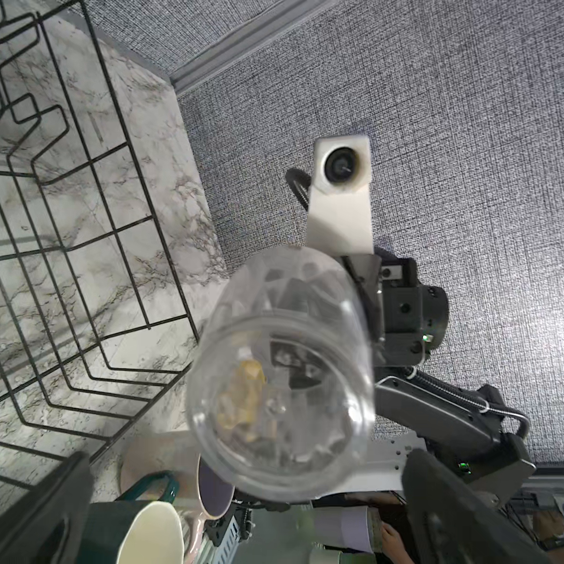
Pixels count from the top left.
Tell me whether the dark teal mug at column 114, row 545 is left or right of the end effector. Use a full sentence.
With the gripper as reference, the dark teal mug at column 114, row 545 sits to the left.
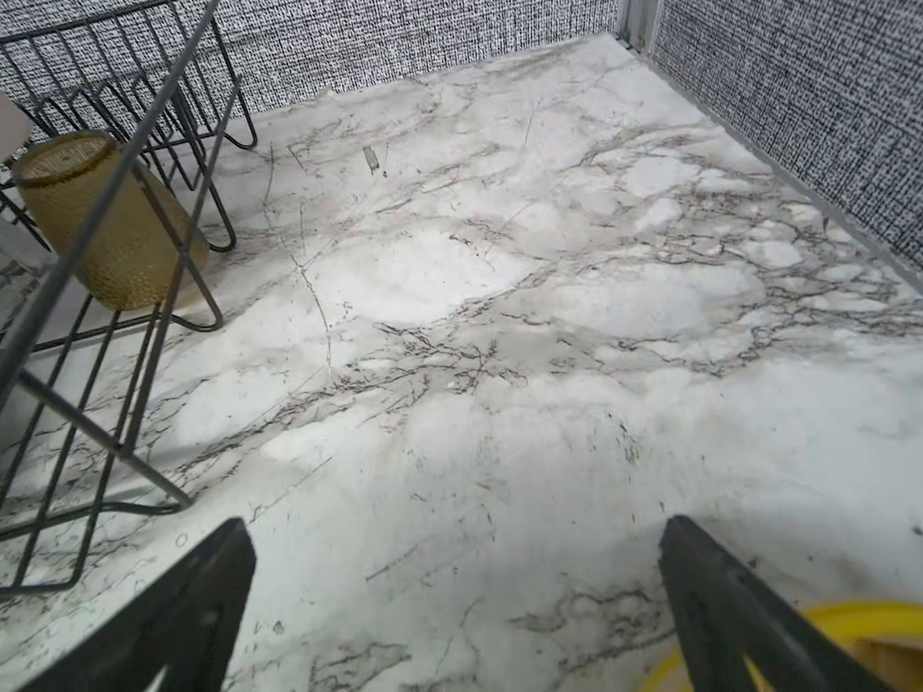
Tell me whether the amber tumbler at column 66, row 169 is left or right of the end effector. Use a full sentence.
With the gripper as reference, the amber tumbler at column 66, row 169 sits to the left.
